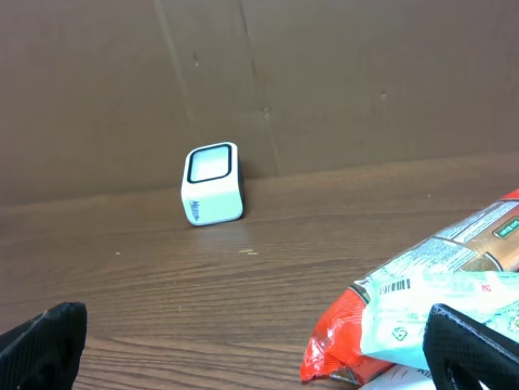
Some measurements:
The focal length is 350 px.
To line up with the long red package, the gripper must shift right.
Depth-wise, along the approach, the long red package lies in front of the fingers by 0.184 m.
